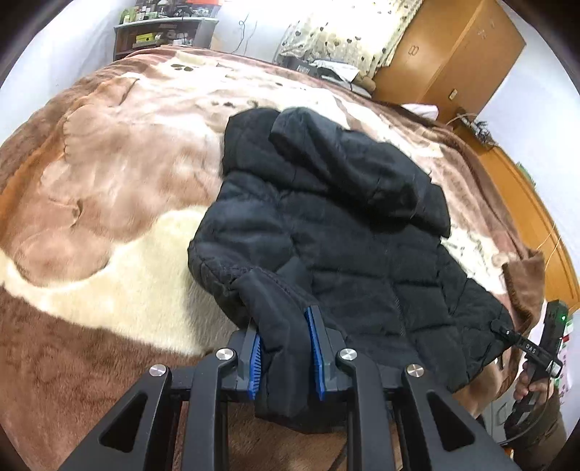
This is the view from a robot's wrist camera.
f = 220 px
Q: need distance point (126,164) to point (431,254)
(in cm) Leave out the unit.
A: 54.6
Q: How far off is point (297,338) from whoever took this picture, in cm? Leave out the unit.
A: 9.4
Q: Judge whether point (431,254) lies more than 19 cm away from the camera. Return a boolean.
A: True
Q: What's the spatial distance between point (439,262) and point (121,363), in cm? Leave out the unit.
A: 51.0
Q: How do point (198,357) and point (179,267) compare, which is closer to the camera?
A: point (198,357)
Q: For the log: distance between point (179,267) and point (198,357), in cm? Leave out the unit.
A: 9.6
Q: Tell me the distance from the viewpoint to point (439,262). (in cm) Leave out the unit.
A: 36.4
